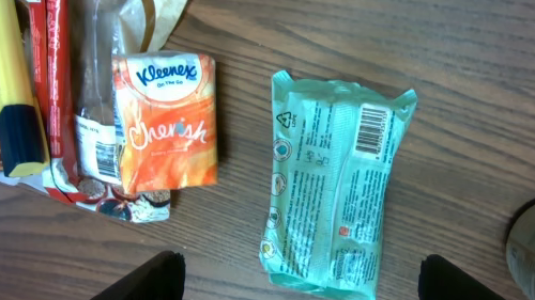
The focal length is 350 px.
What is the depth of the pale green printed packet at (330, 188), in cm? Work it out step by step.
Physical size ≈ 12.5 cm
Opposite edges: (315, 294), (346, 82)
Size in pixels = √((346 − 315)² + (294 − 82)²) = 214 px
Distance from the camera = focal length × physical size / size in pixels = 350 × 12.5 / 214 = 20.4 cm
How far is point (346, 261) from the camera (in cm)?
19.5
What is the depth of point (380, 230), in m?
0.193
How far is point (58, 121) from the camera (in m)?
0.191
